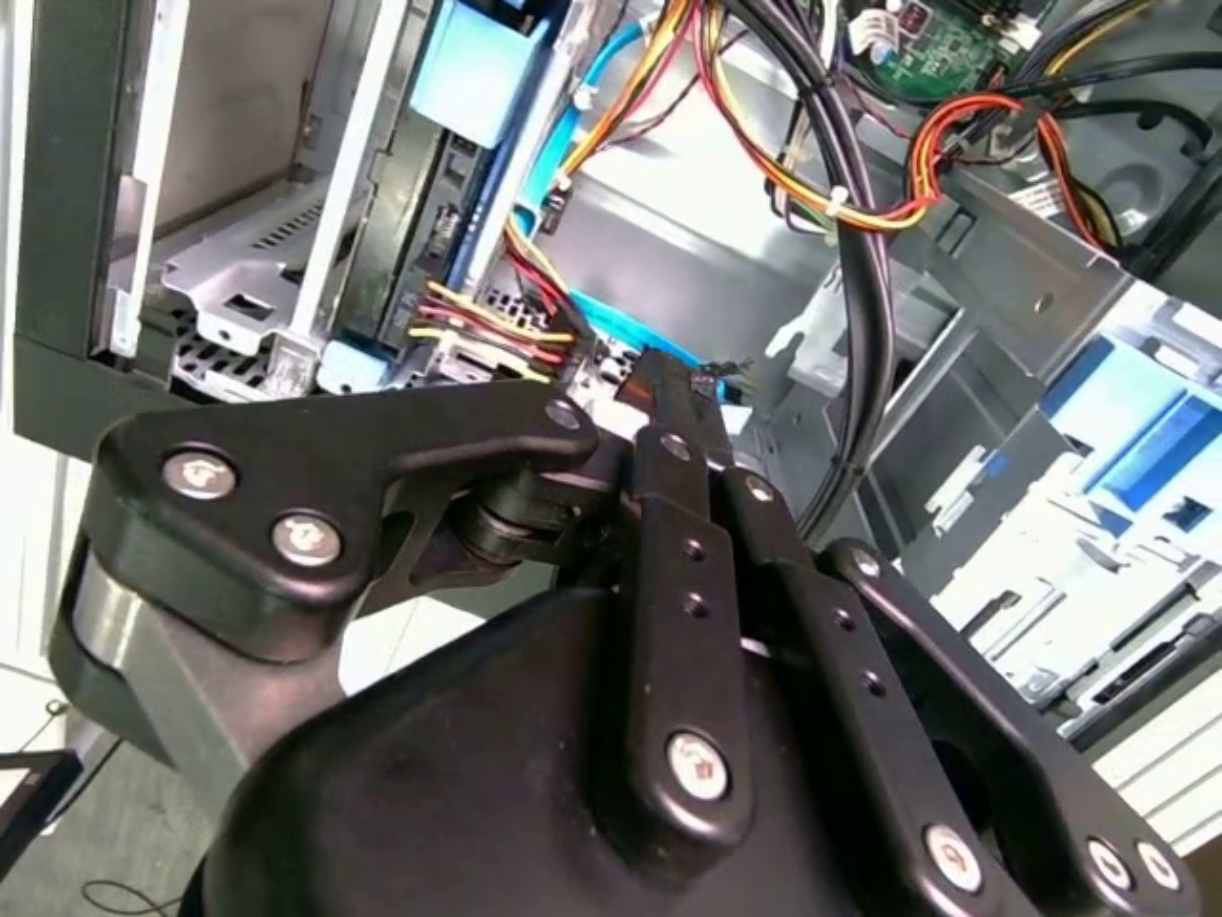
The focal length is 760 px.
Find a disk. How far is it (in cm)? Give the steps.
Position in the image: (455, 115)
Edges: (426, 49), (520, 87)
Span in pixels = √((520 − 426)² + (87 − 49)²) = 101 px
Real span ≈ 2.2 cm
Distance = focal length × real span ÷ span in pixels = 760 × 2.2 ÷ 101 = 16.6 cm
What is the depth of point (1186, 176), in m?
0.310
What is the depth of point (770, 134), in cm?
32.3
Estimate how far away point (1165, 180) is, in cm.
31.3
